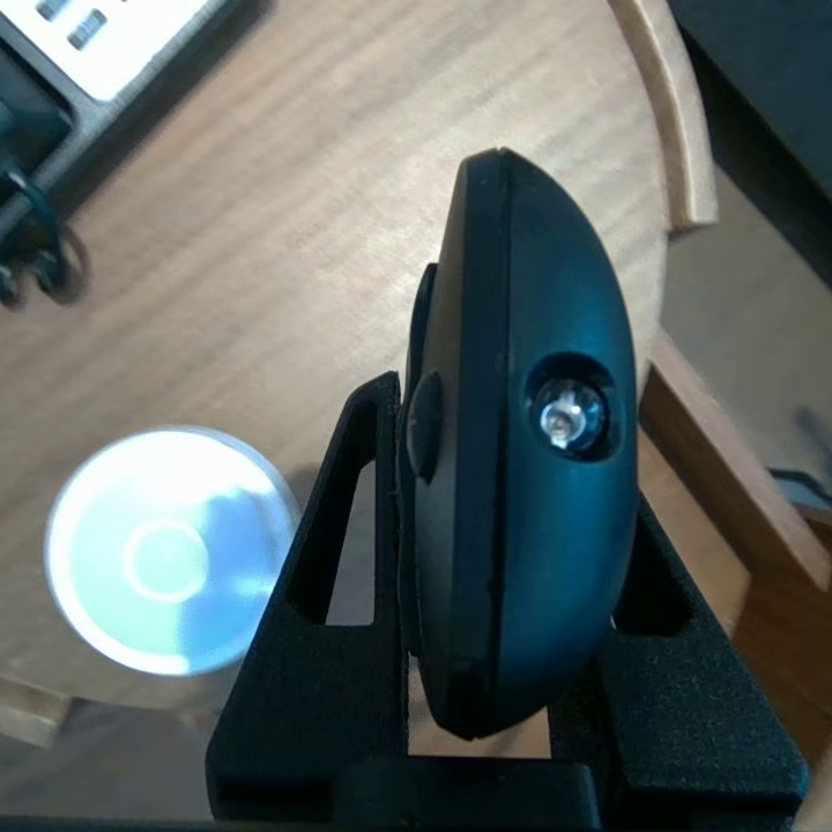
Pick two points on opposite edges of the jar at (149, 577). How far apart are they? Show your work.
True span ≈ 8.2 cm
Edge pixels: (114, 660), (213, 430)
Span in the image = √((213 - 114)² + (660 - 430)²) = 250 px
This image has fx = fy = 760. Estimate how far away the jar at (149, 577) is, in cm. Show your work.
Depth = focal length · true span / span in the image = 760 · 8.2 / 250 = 24.9 cm
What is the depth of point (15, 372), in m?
0.297
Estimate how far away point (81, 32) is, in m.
0.259
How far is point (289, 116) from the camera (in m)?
0.300
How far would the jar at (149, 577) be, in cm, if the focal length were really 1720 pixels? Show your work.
Depth = focal length · true span / span in the image = 1720 · 8.2 / 250 = 56.4 cm
